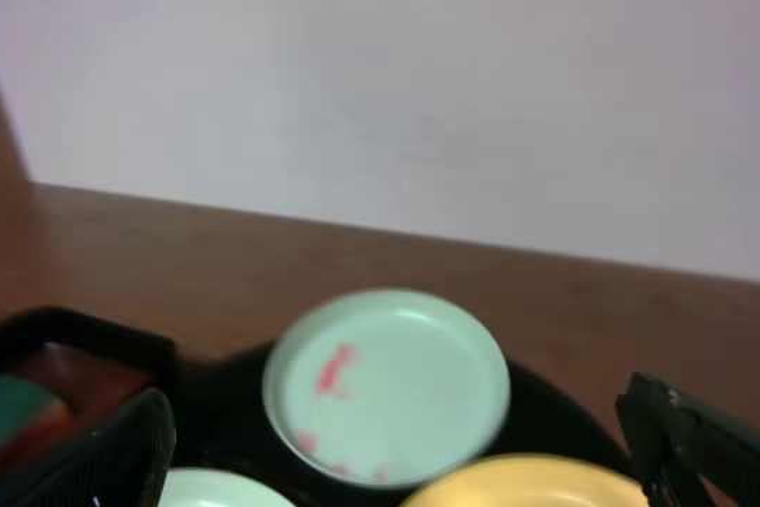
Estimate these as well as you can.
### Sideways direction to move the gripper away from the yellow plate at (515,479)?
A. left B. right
A. left

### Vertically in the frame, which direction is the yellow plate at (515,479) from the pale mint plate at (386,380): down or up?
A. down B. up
A. down

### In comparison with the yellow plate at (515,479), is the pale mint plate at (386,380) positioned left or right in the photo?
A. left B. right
A. left

